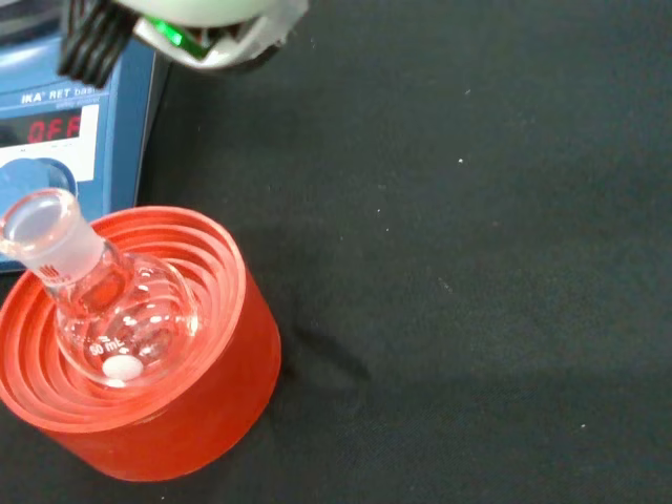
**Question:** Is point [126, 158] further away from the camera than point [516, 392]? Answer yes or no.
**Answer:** yes

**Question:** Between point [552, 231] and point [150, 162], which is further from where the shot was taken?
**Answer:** It's point [150, 162].

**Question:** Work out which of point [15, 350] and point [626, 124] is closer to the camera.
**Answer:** Pretty sure it's point [15, 350].

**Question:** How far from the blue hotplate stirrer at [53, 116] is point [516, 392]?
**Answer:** About 10 inches apart.

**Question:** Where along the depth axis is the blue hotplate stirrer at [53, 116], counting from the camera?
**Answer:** 12 inches, roughly.

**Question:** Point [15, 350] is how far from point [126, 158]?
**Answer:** About 4 inches apart.

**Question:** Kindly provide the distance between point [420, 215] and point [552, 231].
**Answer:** I get 2 inches.

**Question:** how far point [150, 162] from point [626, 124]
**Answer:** My estimate is 10 inches.

